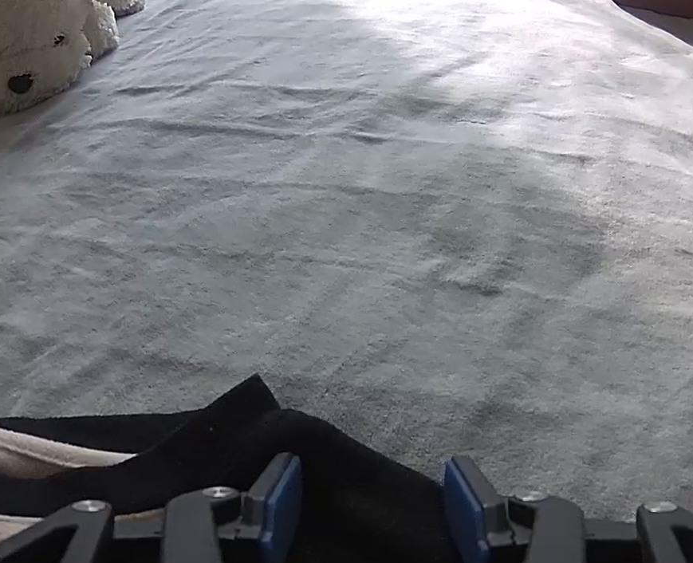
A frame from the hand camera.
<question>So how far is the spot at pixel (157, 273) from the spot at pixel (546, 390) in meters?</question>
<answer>0.164</answer>
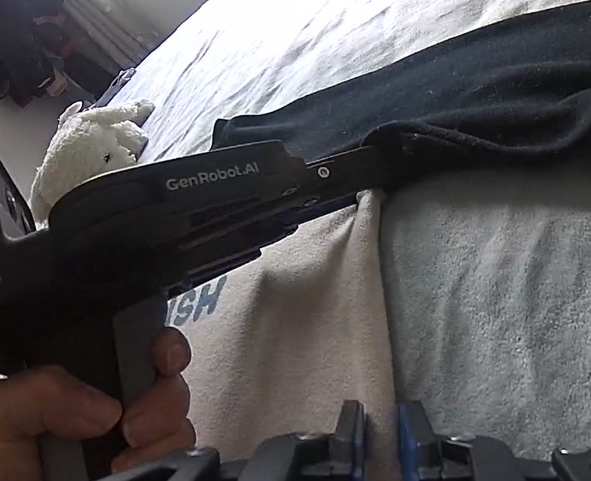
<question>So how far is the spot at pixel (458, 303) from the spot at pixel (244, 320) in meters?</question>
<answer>0.115</answer>
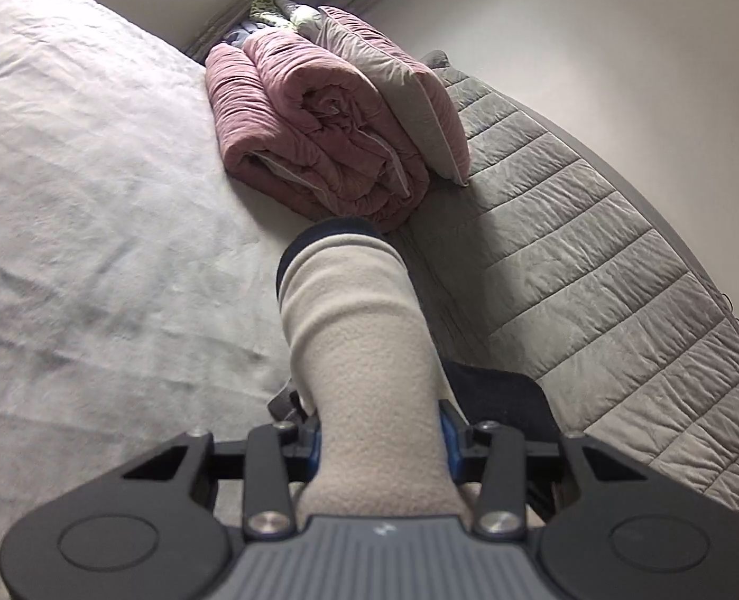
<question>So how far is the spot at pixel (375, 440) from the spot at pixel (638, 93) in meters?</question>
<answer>1.338</answer>
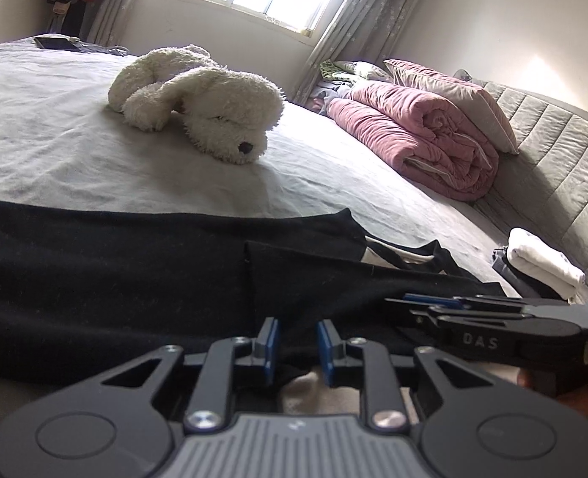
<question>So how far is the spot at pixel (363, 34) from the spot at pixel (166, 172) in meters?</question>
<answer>2.436</answer>
